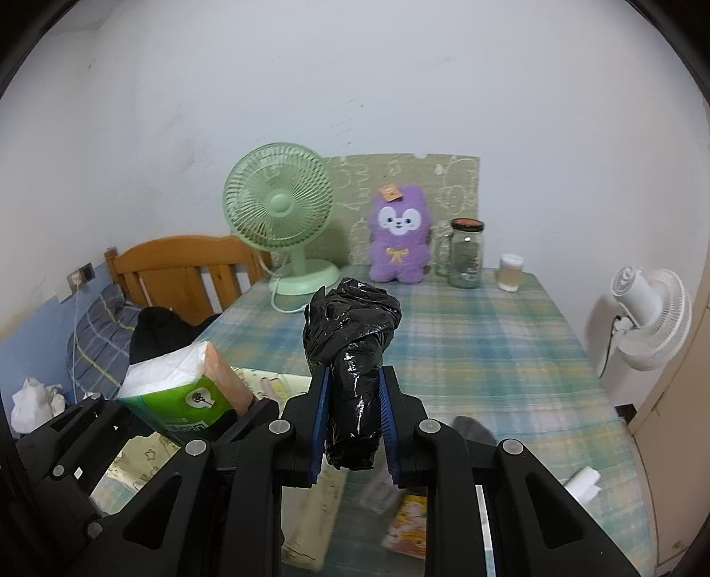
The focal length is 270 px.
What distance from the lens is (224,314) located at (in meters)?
0.55

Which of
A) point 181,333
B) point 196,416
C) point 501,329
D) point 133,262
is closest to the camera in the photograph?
point 196,416

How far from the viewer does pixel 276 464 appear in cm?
6.7

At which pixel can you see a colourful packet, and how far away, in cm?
(406, 528), 16.5 cm

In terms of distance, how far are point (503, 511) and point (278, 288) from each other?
609 mm

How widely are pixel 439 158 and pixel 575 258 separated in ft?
1.51

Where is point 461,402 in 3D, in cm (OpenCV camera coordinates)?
(13.4, 12.0, 30.6)

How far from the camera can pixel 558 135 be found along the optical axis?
1.372ft

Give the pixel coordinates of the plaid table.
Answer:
[488,355]

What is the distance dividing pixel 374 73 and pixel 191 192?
0.63 metres

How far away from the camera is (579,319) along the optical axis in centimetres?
63.2

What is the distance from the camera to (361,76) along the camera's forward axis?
0.47 meters

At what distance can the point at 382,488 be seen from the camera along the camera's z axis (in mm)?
218

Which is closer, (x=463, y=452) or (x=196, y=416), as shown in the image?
(x=463, y=452)

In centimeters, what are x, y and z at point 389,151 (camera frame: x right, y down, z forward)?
(8.5, -35.5, 55.7)

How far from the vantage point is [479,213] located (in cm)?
58.1

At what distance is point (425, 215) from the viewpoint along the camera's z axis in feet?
1.86

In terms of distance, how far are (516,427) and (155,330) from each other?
3.128 feet

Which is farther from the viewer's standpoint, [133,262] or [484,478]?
[133,262]
